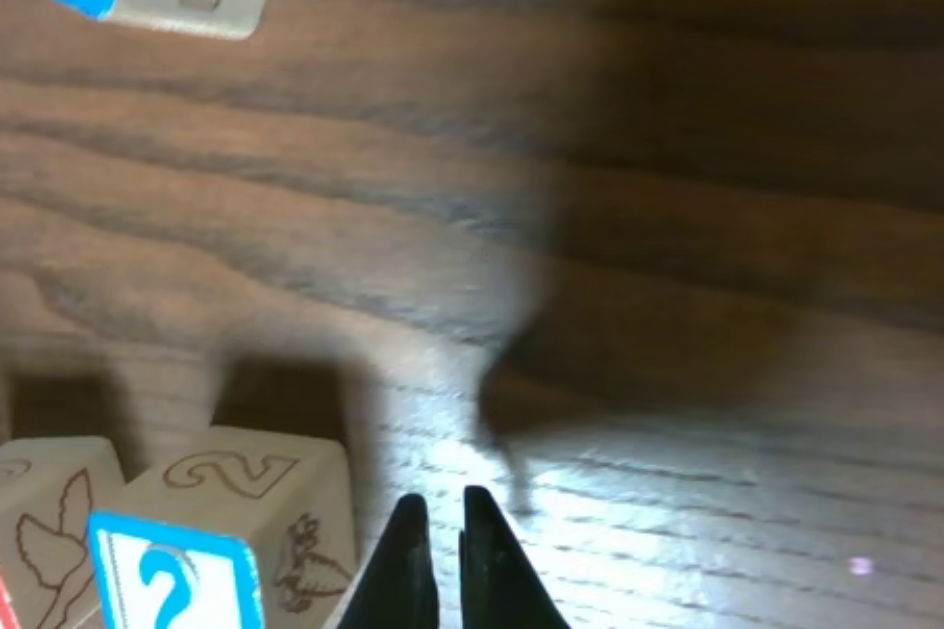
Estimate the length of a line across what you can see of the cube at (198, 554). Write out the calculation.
True size ≈ 4.2 cm
Edges: (94, 554), (355, 554)
Apparent size = 355 - 94 = 261 px
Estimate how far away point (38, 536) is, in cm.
12.0
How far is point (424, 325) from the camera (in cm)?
10.8
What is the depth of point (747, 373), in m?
0.094
